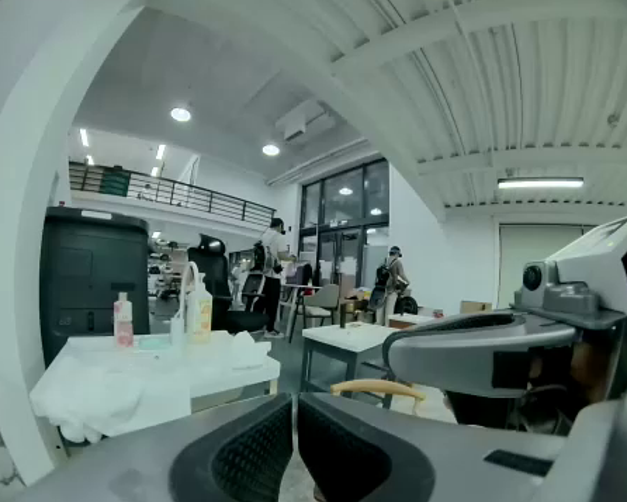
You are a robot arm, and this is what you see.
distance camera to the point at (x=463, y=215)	409 cm.
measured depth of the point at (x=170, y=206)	519 cm.
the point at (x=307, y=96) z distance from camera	475 cm.
